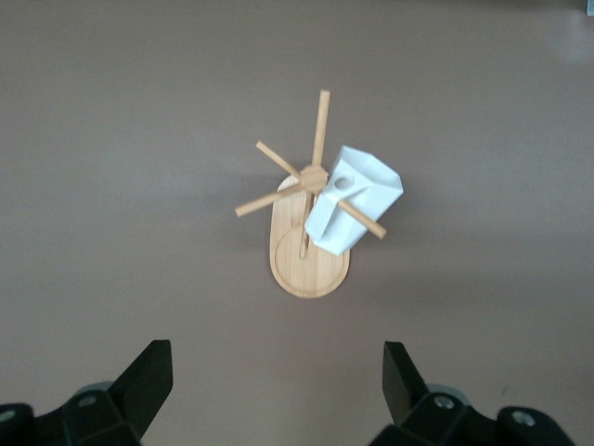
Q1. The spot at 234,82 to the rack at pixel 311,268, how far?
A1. About 0.345 metres

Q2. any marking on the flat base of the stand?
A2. Yes, the wooden base has a circular outline at its wider, rounded end.

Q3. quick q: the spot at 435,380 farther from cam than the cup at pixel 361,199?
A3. Yes

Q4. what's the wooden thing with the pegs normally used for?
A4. It's normally used for hanging mugs or cups.

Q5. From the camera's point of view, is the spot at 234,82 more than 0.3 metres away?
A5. Yes

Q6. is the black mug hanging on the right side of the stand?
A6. no, the mug is pale blue-white

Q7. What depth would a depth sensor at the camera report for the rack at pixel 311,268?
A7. About 0.622 metres

